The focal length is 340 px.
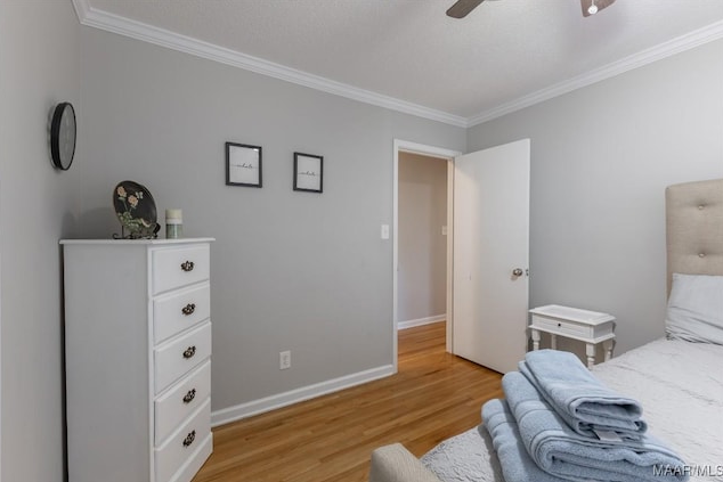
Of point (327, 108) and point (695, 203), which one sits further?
point (327, 108)

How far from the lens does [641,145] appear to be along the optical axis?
221 centimetres

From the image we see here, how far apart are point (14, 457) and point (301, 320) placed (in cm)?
158

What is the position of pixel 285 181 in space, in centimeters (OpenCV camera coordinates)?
(-53, -41, 238)

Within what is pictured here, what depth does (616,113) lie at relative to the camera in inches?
91.8

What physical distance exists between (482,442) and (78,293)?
5.40ft

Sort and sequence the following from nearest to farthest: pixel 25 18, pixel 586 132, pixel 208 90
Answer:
pixel 25 18
pixel 208 90
pixel 586 132

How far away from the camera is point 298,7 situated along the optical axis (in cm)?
172

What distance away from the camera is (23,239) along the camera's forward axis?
3.66 feet

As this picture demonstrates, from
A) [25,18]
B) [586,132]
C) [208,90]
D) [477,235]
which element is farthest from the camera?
[477,235]

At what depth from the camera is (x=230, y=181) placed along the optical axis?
217 cm

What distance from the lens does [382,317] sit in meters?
2.89

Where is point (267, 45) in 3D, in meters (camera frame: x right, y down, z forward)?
(-0.57, -1.19, 2.07)

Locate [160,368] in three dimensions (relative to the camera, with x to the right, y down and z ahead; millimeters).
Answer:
(-865, 550, 1466)

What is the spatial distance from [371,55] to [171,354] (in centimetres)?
203

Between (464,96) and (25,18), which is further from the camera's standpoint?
(464,96)

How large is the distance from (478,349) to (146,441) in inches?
102

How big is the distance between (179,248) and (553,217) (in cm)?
262

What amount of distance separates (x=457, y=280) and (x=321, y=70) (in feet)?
7.21

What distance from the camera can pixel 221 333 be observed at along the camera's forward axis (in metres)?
2.16

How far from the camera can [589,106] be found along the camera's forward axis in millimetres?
2471

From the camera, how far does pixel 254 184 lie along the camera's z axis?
7.38ft

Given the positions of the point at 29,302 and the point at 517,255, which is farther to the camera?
the point at 517,255
